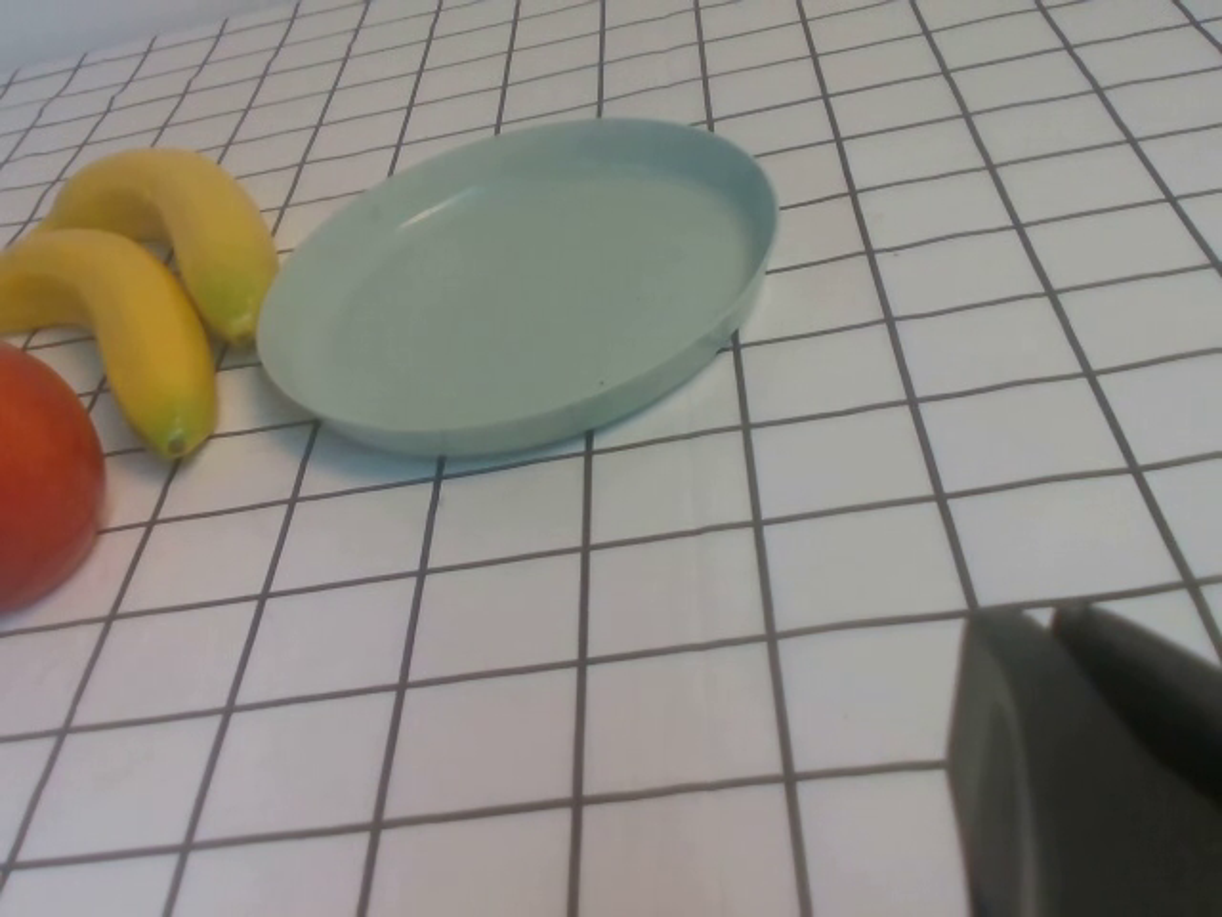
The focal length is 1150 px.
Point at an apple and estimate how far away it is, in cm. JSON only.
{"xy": [52, 472], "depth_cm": 35.8}
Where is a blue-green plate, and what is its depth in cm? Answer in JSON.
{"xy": [524, 287], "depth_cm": 43.8}
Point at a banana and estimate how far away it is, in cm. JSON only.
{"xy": [90, 277], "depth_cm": 42.6}
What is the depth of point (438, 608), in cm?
33.0
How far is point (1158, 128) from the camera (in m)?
0.440
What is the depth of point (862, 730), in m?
0.268
